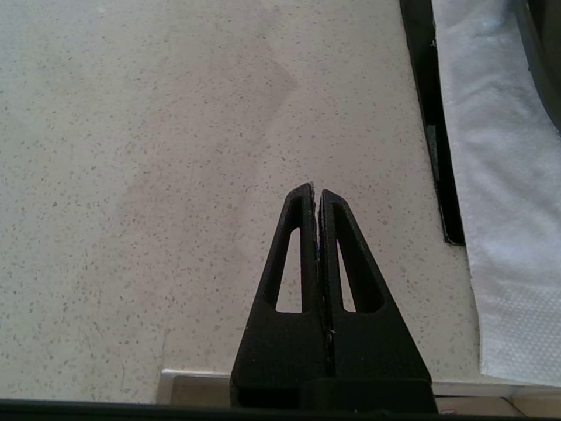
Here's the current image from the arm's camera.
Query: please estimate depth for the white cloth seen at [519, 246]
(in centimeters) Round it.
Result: about 30 centimeters
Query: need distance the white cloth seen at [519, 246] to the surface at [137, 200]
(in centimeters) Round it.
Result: about 31 centimeters
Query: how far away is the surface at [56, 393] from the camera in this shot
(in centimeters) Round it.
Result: about 25 centimeters
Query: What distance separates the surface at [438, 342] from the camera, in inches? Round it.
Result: about 10 inches
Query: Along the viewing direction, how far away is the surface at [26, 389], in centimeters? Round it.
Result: about 25 centimeters
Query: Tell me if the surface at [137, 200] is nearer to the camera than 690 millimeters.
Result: yes
